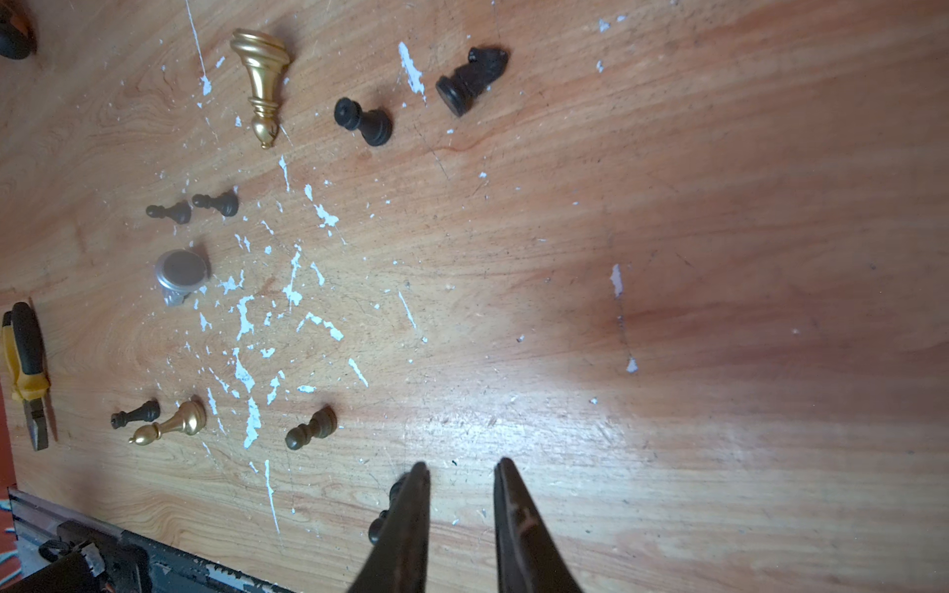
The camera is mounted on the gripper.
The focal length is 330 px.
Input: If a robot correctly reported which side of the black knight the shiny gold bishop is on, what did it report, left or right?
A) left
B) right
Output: A) left
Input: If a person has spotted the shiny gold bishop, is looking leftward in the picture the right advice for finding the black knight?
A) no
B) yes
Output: A) no
